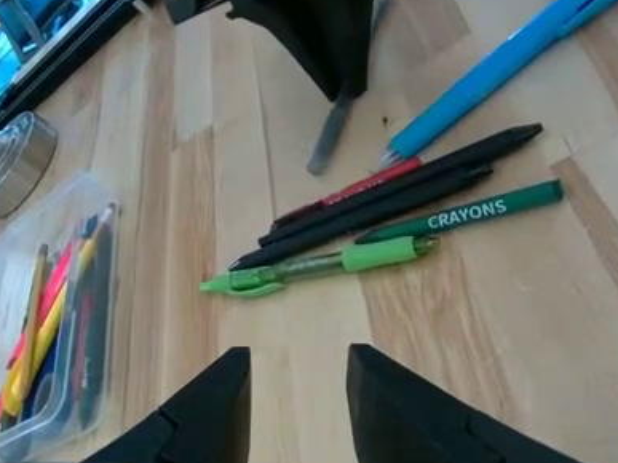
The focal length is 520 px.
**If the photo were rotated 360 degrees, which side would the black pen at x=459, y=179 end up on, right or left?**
right

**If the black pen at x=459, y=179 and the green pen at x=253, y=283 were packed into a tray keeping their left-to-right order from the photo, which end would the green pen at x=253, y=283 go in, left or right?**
left

